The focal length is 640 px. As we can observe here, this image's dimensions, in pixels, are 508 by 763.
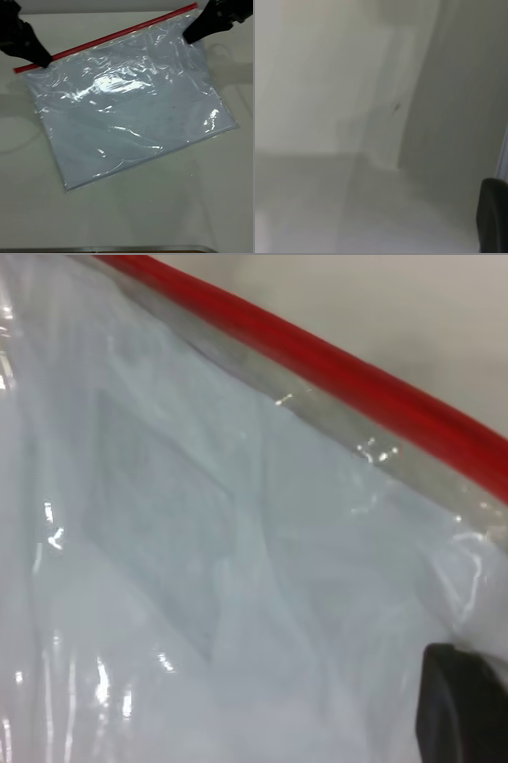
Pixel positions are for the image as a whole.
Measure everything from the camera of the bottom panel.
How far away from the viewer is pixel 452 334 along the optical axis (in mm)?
256

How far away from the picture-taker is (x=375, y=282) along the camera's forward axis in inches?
11.10

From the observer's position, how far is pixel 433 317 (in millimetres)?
263

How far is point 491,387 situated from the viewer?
9.55 inches

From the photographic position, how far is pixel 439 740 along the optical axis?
10.9 cm

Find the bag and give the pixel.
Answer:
(160,572)

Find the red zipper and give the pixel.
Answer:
[370, 382]

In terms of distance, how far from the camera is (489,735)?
0.09 meters

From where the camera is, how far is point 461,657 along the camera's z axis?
118 millimetres
